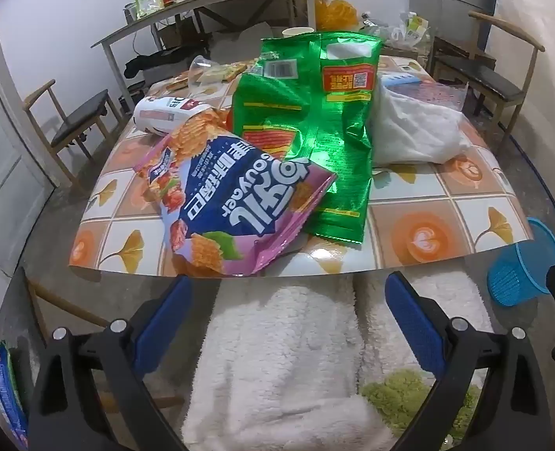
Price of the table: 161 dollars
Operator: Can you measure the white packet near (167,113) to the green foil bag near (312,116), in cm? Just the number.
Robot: 21.1
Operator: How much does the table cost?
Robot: The table costs 161 dollars.
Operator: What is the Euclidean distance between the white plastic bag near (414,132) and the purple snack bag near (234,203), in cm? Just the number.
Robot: 20.2
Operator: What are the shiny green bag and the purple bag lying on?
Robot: They are lying on a table with a tile-like pattern of squares and leaves.
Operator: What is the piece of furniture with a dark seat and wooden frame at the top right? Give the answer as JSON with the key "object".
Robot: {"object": "chair"}
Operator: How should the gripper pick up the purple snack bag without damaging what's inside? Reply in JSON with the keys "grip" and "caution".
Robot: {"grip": "pinch the bag gently by its sealed edge", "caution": "avoid squeezing the middle, since the contents could be crushed"}
